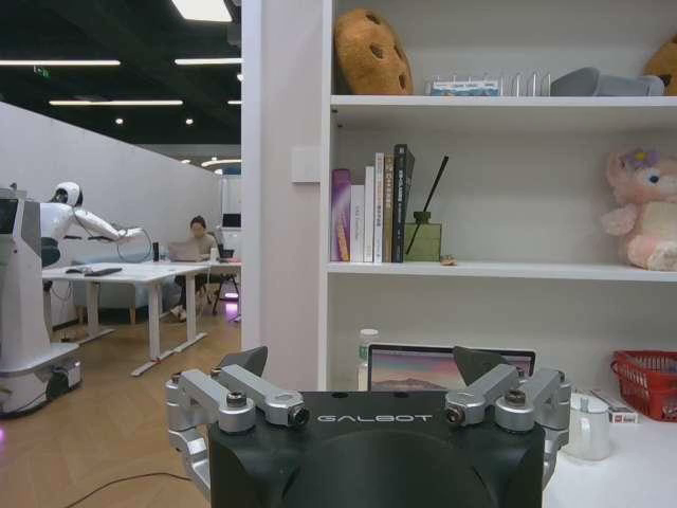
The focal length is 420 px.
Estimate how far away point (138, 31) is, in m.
5.096
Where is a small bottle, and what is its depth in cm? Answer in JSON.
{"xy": [367, 336], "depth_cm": 87.5}
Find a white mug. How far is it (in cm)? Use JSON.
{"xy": [588, 422], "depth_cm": 76.3}
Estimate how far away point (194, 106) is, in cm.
619.5
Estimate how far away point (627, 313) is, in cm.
107.7
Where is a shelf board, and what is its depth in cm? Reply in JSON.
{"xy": [469, 269], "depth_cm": 86.1}
